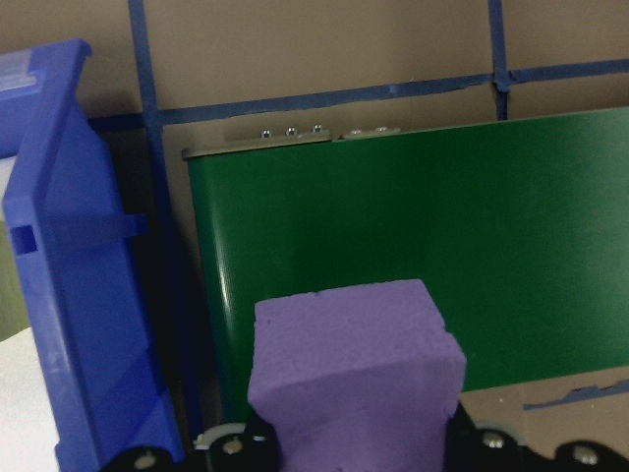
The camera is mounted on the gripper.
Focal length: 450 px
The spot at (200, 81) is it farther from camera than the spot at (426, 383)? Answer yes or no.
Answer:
Yes.
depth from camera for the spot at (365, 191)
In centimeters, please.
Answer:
24.9 centimetres.
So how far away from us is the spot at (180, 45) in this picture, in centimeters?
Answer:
30.5 centimetres.
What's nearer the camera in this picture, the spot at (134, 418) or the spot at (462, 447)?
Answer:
The spot at (462, 447).
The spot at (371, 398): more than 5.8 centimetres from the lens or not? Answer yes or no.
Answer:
Yes.
